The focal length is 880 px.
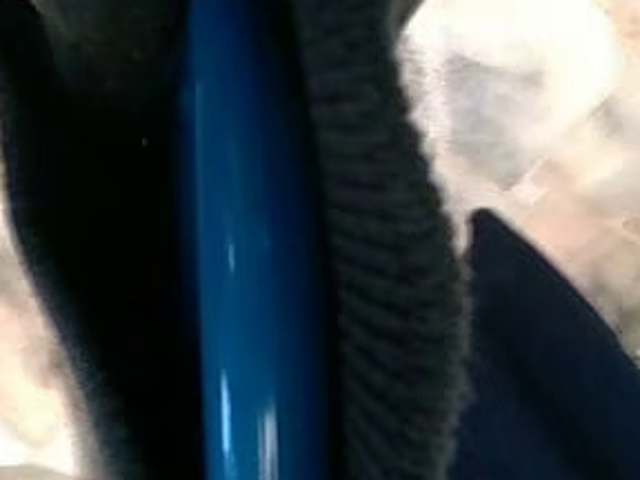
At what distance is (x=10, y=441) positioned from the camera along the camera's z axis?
3.374ft

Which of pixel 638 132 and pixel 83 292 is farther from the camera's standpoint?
pixel 638 132

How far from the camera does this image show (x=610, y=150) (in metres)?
1.013

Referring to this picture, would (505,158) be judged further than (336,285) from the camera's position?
Yes

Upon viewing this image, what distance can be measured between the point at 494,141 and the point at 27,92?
901 millimetres

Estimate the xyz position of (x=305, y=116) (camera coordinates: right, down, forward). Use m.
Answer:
(-0.001, -0.009, 0.067)

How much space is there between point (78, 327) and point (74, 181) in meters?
0.015

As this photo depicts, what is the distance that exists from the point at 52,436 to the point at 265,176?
3.462ft

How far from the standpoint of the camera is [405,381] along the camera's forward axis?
65 mm

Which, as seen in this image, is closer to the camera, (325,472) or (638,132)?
(325,472)

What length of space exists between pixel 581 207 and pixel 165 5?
1030 mm

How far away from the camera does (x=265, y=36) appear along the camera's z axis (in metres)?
0.067

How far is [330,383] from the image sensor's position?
0.230ft

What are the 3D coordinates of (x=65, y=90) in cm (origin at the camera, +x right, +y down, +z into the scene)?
(-2.5, -1.5, 8.4)

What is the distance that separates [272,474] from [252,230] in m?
0.019

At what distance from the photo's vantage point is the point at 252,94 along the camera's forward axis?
6.7 centimetres

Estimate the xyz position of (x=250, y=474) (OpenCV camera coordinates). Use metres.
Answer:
(-0.006, 0.018, 0.069)

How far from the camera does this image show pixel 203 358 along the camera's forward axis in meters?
0.071

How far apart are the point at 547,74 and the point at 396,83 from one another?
90.3 cm

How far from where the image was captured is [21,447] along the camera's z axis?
1039 millimetres

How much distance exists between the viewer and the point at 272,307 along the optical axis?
68 mm
